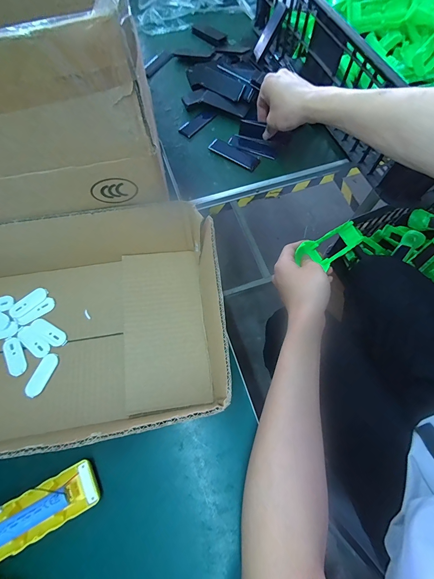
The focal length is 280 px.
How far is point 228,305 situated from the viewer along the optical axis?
1183mm

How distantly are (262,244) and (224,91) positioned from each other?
75.0 cm

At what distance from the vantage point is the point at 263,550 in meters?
0.22

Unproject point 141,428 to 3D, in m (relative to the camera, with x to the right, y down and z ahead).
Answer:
(-0.063, 0.114, 0.228)

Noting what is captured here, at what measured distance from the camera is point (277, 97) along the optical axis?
1.336 ft

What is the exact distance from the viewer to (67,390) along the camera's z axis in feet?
1.05

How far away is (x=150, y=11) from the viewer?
663mm

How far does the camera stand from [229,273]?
1289 mm

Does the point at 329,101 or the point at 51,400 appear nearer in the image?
the point at 51,400

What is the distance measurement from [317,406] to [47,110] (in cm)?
35.7

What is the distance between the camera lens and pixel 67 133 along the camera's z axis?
219 mm

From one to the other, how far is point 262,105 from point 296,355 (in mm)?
402

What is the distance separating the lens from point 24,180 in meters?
0.25

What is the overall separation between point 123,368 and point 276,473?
19.3 centimetres

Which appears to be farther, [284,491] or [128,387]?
[128,387]

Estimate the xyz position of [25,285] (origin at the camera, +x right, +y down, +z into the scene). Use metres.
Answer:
(-0.252, -0.006, 0.364)

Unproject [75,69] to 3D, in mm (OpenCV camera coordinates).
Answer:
(-94, -146, 183)

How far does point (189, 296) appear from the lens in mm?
358

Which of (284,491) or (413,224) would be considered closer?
(284,491)

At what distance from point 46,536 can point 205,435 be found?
169 mm

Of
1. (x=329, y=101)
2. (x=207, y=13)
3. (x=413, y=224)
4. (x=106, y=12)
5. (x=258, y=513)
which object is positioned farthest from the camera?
(x=413, y=224)

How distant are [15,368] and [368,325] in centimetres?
56.5

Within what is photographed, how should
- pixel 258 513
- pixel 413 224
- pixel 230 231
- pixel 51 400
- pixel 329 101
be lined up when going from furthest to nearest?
pixel 230 231 > pixel 413 224 > pixel 329 101 > pixel 51 400 > pixel 258 513
